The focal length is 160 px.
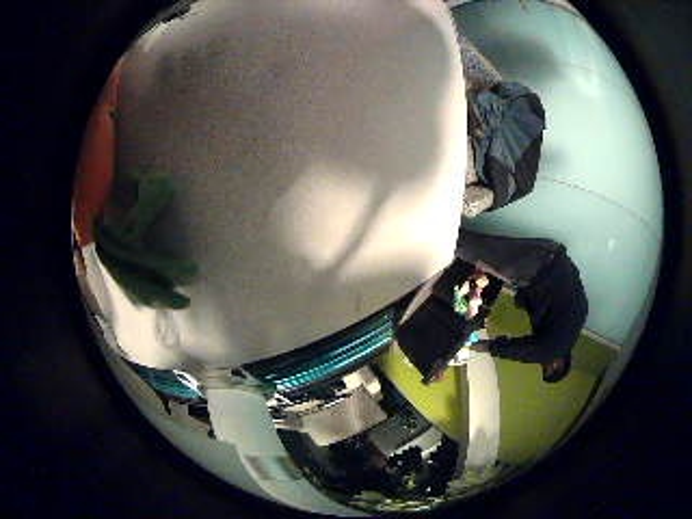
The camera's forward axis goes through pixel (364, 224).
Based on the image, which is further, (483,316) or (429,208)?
(483,316)

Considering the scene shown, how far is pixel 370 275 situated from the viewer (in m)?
0.136

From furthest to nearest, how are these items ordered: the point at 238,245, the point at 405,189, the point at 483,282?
the point at 483,282, the point at 405,189, the point at 238,245

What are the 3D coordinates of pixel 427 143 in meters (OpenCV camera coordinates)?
(0.053, -0.068, 0.129)

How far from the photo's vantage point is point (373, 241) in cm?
12.6

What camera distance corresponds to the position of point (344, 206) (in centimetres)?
10.4

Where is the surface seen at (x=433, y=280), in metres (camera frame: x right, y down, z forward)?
(0.366, 0.323, 0.819)

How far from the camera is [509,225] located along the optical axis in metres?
1.446

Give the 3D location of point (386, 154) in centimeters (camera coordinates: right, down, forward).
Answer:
(1.4, -4.7, 11.0)

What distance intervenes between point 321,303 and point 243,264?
0.065 metres

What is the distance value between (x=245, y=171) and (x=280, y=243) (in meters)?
0.044

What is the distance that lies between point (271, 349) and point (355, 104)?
19.5cm

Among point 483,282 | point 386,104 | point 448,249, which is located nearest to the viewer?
point 386,104

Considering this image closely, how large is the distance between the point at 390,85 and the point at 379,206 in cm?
9.1

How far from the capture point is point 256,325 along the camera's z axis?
0.293 feet

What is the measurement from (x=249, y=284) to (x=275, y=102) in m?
0.105

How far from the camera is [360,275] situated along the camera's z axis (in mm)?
129

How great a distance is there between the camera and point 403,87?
0.100 m

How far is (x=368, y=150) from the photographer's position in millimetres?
101

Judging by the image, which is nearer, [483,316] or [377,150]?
[377,150]

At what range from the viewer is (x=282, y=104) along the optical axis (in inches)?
2.61

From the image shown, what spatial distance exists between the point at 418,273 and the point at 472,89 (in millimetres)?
1099
